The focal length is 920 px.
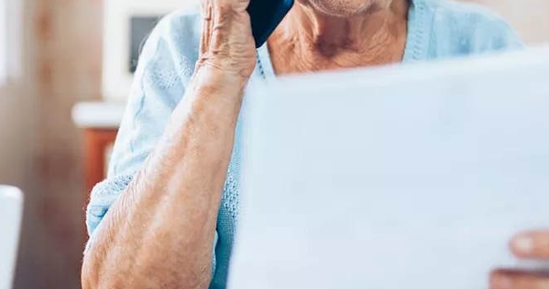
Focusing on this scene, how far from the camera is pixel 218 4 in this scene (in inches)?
37.6

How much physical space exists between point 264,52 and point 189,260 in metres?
0.37

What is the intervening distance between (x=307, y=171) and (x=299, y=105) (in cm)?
5

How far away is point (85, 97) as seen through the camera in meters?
3.26

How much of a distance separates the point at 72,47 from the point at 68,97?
0.58 ft

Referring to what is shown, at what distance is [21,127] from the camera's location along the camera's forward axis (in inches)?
122

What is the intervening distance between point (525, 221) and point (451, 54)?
62 cm

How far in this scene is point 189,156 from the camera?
90 centimetres

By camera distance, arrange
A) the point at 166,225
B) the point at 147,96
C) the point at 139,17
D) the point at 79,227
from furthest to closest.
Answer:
1. the point at 79,227
2. the point at 139,17
3. the point at 147,96
4. the point at 166,225

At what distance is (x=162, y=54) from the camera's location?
1.15m

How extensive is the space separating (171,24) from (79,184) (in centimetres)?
215

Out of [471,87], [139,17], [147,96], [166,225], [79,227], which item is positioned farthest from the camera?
[79,227]

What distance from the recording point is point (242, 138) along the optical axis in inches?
42.3

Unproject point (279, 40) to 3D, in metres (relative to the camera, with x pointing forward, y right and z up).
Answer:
(1.22, 0.01, 0.14)

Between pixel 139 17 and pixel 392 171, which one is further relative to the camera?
pixel 139 17

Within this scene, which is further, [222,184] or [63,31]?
[63,31]

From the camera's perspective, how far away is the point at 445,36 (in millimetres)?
1216

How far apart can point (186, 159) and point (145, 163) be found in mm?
63

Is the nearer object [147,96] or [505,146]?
[505,146]

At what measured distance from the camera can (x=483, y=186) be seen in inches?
23.4

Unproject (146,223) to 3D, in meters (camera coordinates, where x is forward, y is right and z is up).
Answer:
(0.89, -0.13, -0.08)

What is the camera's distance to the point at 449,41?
4.00 ft

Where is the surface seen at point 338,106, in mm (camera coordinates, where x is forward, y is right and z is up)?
(532, 37, 21)
